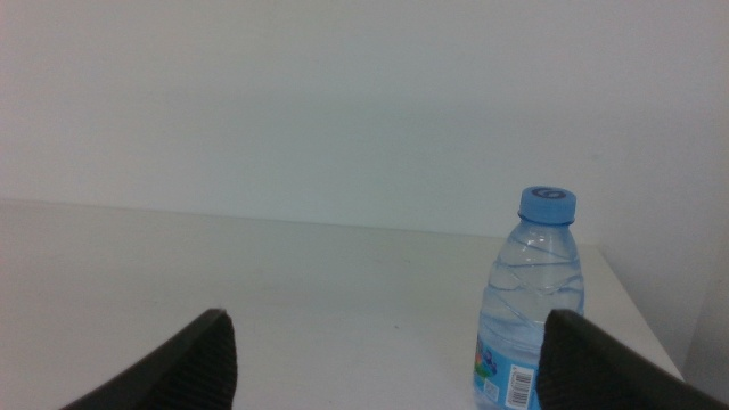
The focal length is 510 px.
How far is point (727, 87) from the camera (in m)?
0.558
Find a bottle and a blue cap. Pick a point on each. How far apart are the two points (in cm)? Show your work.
Bottle: at (535, 278), depth ~ 31.2 cm
Blue cap: at (548, 205), depth ~ 30.3 cm
Gap in the image plane ~ 4.4 cm
Depth gap = 31.2 - 30.3 = 0.9 cm
Distance = sqrt(gap in the image plane**2 + depth gap**2) = sqrt(4.4**2 + 0.9**2) = 4.5 cm
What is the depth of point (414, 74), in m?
0.595
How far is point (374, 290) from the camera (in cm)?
51.9
